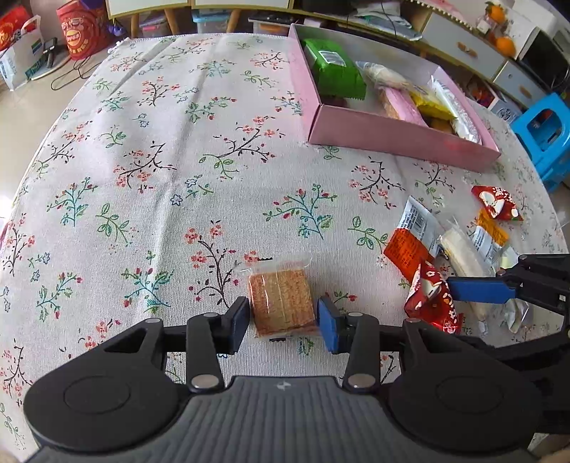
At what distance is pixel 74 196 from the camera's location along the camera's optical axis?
0.173 meters

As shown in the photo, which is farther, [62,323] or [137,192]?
[137,192]

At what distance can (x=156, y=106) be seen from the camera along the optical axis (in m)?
0.223

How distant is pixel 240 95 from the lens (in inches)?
9.54

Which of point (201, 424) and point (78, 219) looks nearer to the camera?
point (201, 424)

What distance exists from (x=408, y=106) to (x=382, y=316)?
22.1cm

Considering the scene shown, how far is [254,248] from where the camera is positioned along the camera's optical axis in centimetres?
18.0

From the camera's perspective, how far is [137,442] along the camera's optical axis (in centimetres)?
3.6

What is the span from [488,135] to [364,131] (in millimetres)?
200

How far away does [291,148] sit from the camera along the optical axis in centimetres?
22.0

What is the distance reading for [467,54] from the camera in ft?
2.385

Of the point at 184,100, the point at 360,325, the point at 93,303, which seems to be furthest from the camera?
the point at 184,100

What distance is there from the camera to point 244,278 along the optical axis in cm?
17.1

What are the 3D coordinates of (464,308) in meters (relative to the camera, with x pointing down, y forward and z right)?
(0.057, 0.184, 0.156)

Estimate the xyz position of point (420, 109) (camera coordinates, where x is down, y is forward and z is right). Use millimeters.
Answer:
(-158, 257, 165)

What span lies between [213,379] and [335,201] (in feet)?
0.551

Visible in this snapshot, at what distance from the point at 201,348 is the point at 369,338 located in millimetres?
55

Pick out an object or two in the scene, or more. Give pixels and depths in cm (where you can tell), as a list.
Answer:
- green pack (334,73): 22.3 cm
- blue stool (544,132)
- pink box (391,137): 21.8 cm
